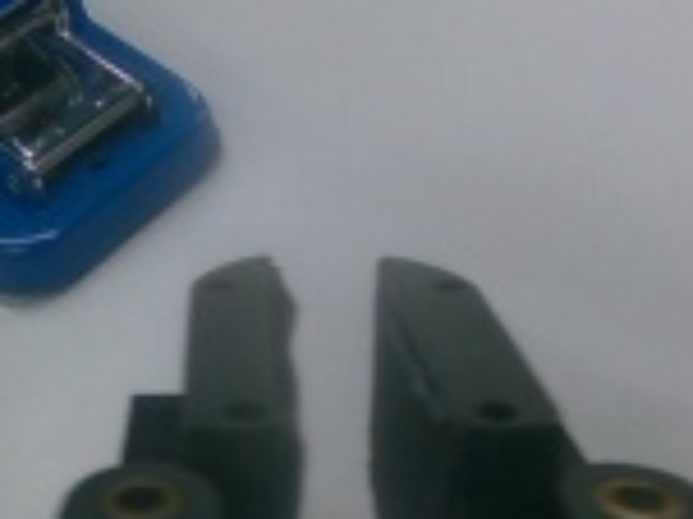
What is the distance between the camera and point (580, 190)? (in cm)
17.2 centimetres
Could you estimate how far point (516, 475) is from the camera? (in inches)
3.0 inches
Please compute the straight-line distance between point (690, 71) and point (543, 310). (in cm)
6.4 centimetres
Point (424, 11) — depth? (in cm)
20.2 centimetres
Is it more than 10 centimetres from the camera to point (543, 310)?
Yes
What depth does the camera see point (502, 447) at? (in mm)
75 millimetres
